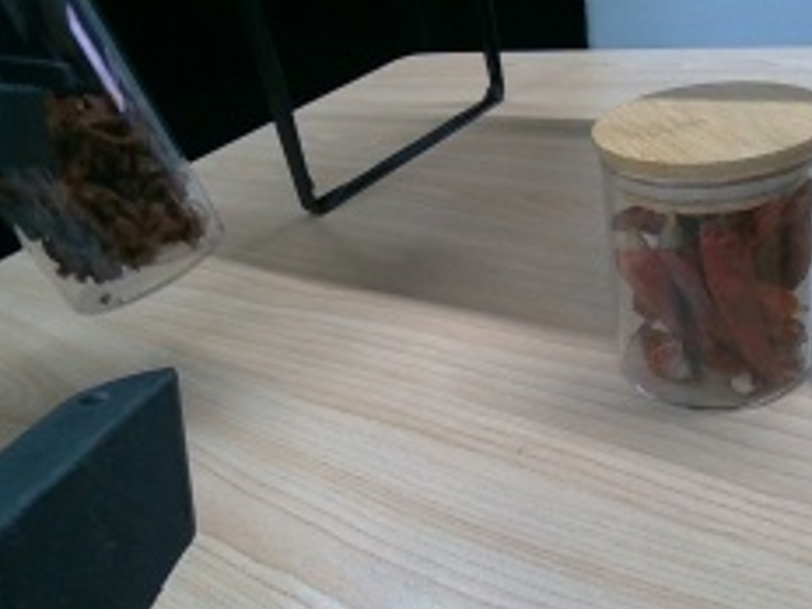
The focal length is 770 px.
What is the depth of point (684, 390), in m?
0.200
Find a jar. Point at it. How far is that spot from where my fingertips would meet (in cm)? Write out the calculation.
Where the fingertips would meet: pixel (523, 403), depth ≈ 11.2 cm
Jar: pixel (708, 148), depth ≈ 16.7 cm
Ahead = object depth - fingertip depth = 16.7 - 11.2 = 5.5 cm
Right of the fingertips ≈ 4.5 cm
Down from the fingertips ≈ -5.3 cm
Total distance = √(ahead² + right² + down²) = √(5.5² + 4.5² + (-5.3)²) = 8.9 cm
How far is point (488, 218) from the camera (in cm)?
33.7
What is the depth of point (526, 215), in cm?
33.1
